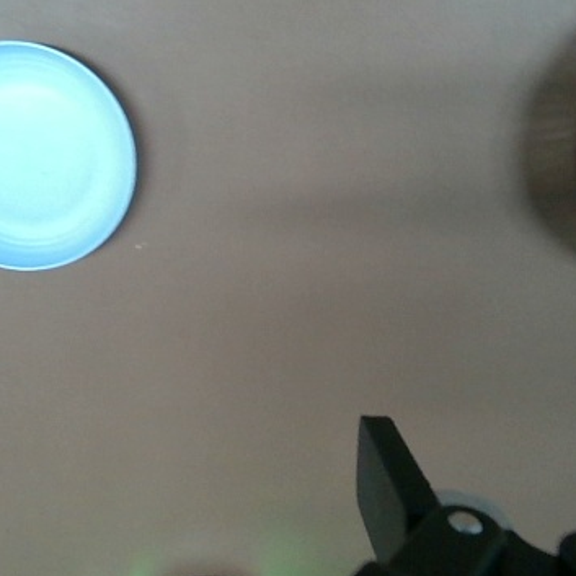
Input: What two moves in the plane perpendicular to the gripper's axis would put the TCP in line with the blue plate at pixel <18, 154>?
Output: 6.3in to the left / 3.1in up
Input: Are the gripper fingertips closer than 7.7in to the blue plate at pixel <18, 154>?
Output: No
